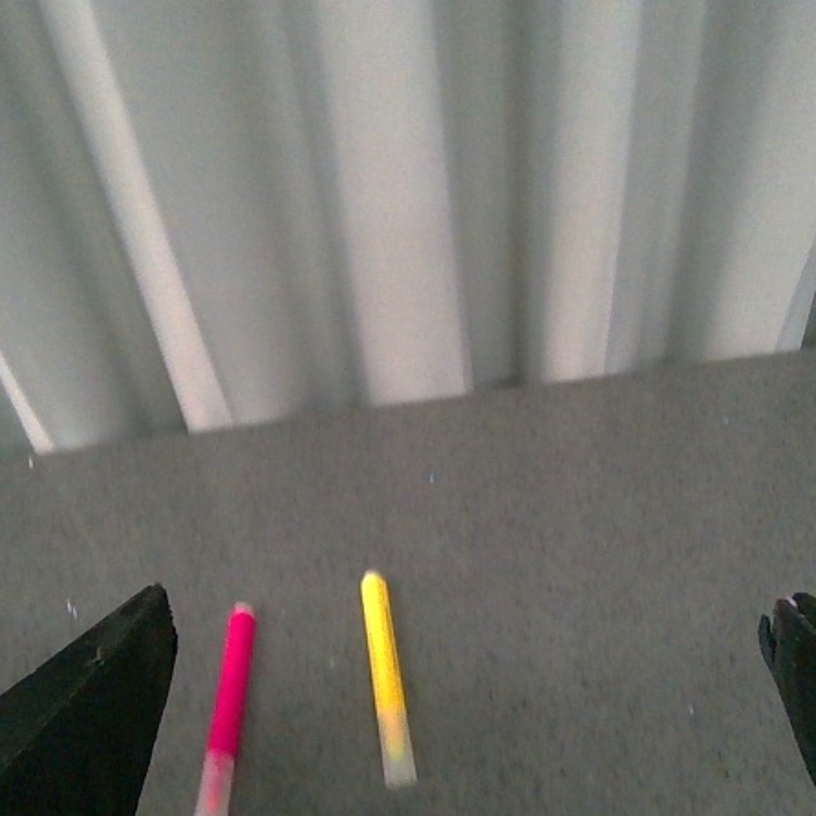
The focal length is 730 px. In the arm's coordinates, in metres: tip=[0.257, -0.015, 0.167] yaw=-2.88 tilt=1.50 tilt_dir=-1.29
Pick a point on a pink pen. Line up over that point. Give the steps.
Pink pen: at (225, 705)
Where the gripper would land: below the image
Error right in the image ≈ -0.134 m
Error up in the image ≈ 0.177 m
Image right, in the arm's axes = (cos(yaw), sin(yaw)) = (cos(-2.88), sin(-2.88)) = (-0.966, -0.259)
Image up, in the arm's axes = (-sin(yaw), cos(yaw)) = (0.259, -0.966)
Move = error right × image right + error up × image up = -0.134 × (-0.966, -0.259) + 0.177 × (0.259, -0.966) = (0.175, -0.136) m
New position = tip + move = (0.257, -0.015) + (0.175, -0.136) = (0.432, -0.151) m
Length of the move = √(0.175² + (-0.136)²) = 0.222 m
Lined up before the move (within 0.02 m)? 0.222 ≥ 0.02, so no
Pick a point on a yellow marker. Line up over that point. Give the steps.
Yellow marker: at (386, 672)
Where the gripper would land: below the image
Error right in the image ≈ -0.045 m
Error up in the image ≈ 0.190 m
Image right, in the arm's axes = (cos(yaw), sin(yaw)) = (cos(-2.88), sin(-2.88)) = (-0.966, -0.259)
Image up, in the arm's axes = (-sin(yaw), cos(yaw)) = (0.259, -0.966)
Move = error right × image right + error up × image up = -0.045 × (-0.966, -0.259) + 0.190 × (0.259, -0.966) = (0.093, -0.172) m
New position = tip + move = (0.257, -0.015) + (0.093, -0.172) = (0.350, -0.187) m
Length of the move = √(0.093² + (-0.172)²) = 0.196 m
Lined up before the move (within 0.02 m)? 0.196 ≥ 0.02, so no
